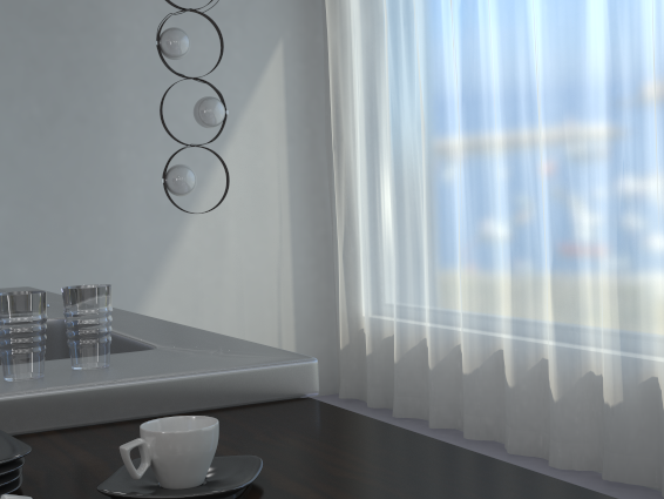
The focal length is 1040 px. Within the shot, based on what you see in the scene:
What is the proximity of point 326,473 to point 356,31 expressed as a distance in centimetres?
485

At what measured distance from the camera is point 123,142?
5.73 metres

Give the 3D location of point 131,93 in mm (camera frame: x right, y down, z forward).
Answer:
(-1106, -863, 5745)

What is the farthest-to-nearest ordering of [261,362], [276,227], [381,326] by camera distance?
1. [276,227]
2. [381,326]
3. [261,362]

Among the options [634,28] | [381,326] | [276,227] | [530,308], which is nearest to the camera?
[634,28]

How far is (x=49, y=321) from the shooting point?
7.70 feet

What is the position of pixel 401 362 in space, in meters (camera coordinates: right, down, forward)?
(0.37, 0.59, 5.46)

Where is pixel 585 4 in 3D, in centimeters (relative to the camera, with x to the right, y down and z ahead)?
(102, -98, 414)

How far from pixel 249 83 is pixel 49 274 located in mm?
1580

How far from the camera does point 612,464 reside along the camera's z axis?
404 cm

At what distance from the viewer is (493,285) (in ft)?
15.7

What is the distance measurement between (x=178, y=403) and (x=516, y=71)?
3.38 m

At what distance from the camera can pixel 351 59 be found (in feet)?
19.3

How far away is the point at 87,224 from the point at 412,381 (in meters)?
1.94

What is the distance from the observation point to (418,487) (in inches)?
39.9

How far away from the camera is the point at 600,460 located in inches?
166

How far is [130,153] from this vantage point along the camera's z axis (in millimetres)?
5748

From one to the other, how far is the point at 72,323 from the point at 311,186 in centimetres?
479

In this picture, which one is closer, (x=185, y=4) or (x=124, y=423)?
(x=124, y=423)

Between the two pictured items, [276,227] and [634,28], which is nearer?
[634,28]

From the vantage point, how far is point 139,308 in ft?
19.0

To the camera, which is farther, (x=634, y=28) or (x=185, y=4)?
(x=185, y=4)

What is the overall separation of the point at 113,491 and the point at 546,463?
3.73 meters
